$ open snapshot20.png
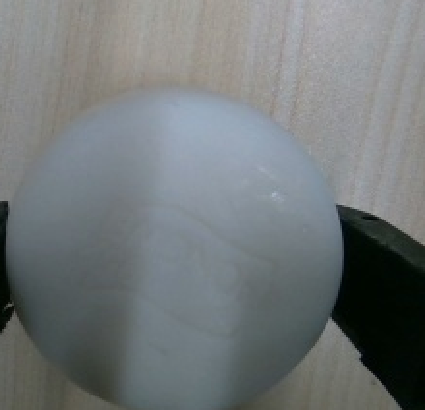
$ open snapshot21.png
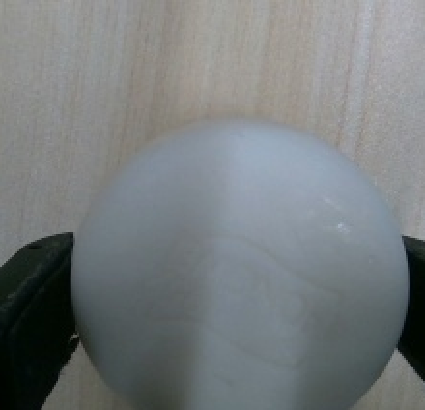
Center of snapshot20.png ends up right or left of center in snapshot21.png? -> right
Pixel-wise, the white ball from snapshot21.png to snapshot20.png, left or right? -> left
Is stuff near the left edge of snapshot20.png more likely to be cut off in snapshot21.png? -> no
